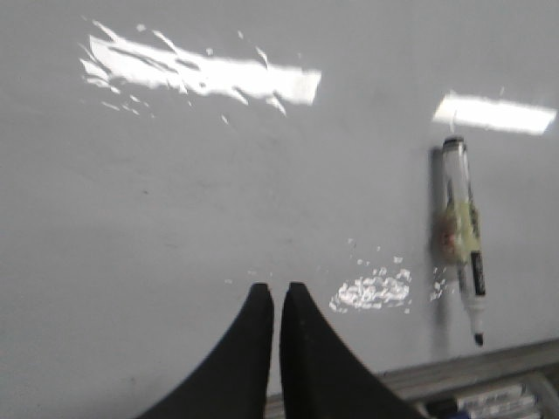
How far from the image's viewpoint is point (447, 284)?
0.920ft

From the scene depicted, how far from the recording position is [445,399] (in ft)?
0.88

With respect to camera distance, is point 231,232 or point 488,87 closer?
point 231,232

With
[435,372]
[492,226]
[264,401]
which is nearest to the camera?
[264,401]

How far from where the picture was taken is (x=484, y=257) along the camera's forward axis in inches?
11.71

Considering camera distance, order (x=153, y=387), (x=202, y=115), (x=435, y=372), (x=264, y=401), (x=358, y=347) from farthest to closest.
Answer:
(x=435, y=372) > (x=358, y=347) > (x=202, y=115) > (x=153, y=387) > (x=264, y=401)

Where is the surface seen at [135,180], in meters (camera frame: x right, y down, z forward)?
(-0.068, -0.006, 0.203)

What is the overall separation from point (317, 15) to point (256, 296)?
0.669ft

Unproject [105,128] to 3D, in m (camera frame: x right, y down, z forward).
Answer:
(-0.080, -0.029, 0.199)

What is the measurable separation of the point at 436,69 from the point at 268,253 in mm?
174

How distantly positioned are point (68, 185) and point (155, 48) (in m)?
0.08

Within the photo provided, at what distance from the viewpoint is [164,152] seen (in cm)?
20.9

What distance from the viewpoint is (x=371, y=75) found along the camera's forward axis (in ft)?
0.88

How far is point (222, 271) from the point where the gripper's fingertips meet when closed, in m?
0.10

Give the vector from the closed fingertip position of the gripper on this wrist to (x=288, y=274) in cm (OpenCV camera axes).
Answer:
(0.5, 1.1, 11.6)

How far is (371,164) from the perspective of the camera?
262mm

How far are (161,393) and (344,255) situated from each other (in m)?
0.12

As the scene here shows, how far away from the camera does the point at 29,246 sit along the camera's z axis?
0.18 meters

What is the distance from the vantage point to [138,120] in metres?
0.21

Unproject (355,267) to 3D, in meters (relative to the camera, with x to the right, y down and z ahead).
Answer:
(0.044, 0.044, 0.251)

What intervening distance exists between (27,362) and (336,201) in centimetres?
16.7

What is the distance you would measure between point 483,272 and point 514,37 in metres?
0.18

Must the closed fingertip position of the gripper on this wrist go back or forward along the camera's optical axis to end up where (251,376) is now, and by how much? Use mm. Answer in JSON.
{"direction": "back", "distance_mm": 45}

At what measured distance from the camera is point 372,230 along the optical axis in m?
0.26

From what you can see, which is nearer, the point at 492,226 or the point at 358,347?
the point at 358,347

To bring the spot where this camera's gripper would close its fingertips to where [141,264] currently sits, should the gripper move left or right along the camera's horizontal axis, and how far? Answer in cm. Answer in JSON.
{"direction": "left", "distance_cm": 6.4}
